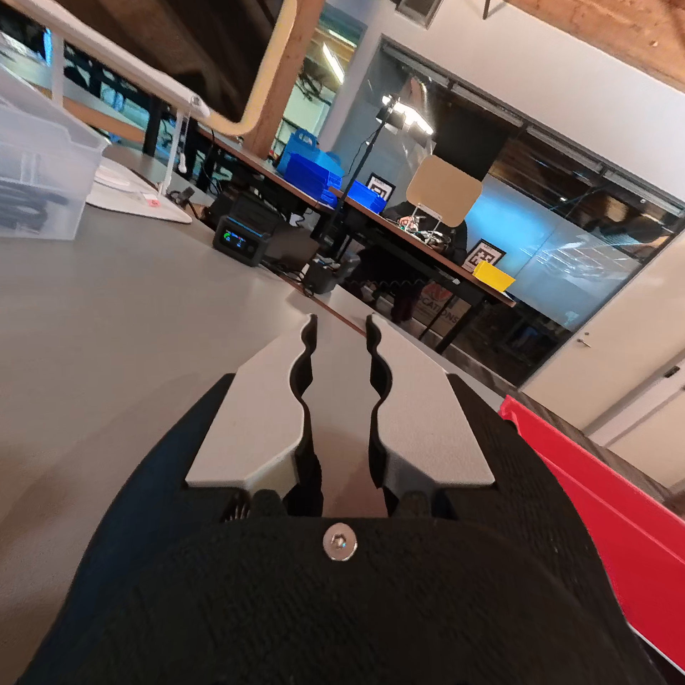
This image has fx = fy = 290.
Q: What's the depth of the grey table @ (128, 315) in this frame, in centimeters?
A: The camera is 24.6 centimeters from the grey table @ (128, 315).
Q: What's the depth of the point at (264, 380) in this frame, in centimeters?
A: It's about 9.2 centimeters away.
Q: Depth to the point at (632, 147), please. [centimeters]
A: The camera is 277.8 centimeters from the point at (632, 147).
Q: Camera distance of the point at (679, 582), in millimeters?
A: Approximately 224 millimeters.
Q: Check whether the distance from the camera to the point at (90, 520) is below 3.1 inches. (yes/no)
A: No
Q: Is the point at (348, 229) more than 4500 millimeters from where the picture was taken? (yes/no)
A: No
